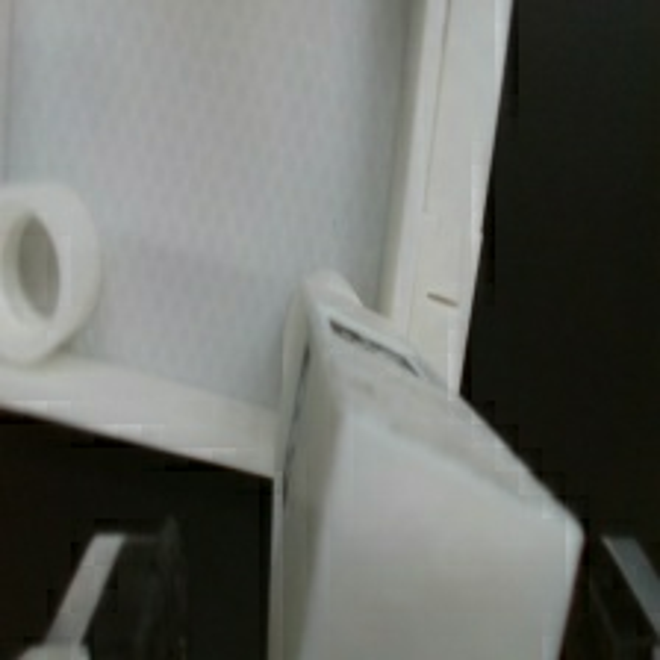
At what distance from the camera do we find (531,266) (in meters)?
0.19

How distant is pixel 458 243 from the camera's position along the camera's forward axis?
162 millimetres

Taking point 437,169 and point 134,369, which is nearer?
point 437,169

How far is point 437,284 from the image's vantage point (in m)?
0.16

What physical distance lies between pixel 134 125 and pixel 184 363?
5.4cm

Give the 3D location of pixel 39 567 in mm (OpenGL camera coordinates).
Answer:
(-118, -55, -187)

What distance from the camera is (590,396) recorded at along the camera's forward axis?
202mm

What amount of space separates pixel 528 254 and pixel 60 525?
0.20m

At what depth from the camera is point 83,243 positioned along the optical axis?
0.544 feet

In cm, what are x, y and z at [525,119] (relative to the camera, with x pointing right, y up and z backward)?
(7.6, 4.6, -18.7)

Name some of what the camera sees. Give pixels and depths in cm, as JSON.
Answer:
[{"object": "round socket", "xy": [36, 272], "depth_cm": 17.5}, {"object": "panel floor", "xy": [207, 178], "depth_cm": 17.7}]

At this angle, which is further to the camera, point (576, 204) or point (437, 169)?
point (576, 204)

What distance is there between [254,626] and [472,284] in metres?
0.12

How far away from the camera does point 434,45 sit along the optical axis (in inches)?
6.10

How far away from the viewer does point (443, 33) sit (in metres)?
0.15

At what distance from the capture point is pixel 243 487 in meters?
0.19

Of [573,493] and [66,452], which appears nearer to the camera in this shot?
[66,452]
